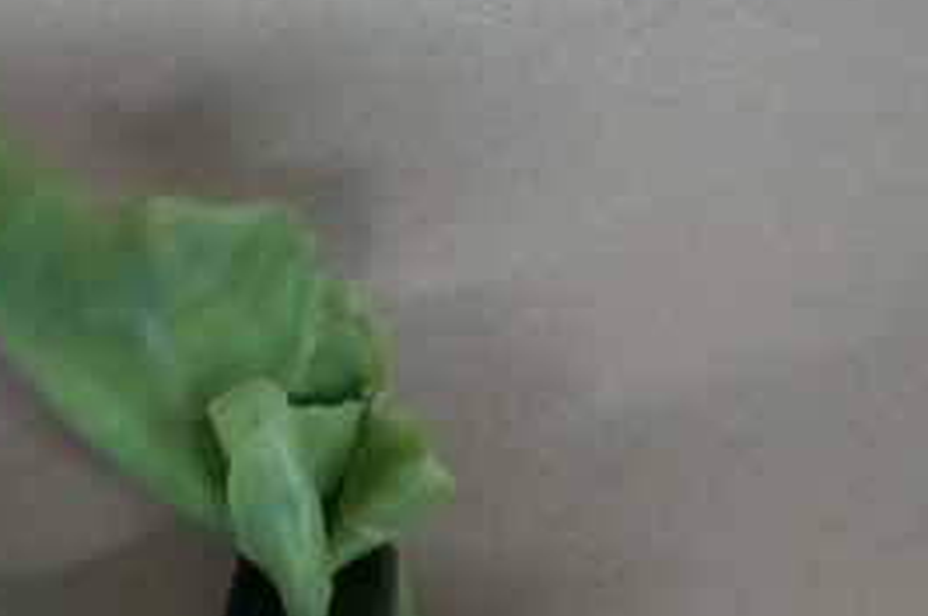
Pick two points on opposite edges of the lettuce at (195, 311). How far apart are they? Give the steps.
True size ≈ 3.3 cm
Opposite edges: (76, 433), (292, 213)
Apparent size = √((292 - 76)² + (433 - 213)²) = 308 px
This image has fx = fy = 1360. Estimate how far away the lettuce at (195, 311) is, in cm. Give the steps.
Distance = focal length · true size / apparent size = 1360 · 3.3 / 308 = 14.6 cm
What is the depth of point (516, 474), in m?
0.169
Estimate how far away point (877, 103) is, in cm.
17.2
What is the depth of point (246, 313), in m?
0.147
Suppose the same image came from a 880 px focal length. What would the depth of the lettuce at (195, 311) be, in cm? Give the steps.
Distance = focal length · true size / apparent size = 880 · 3.3 / 308 = 9.4 cm
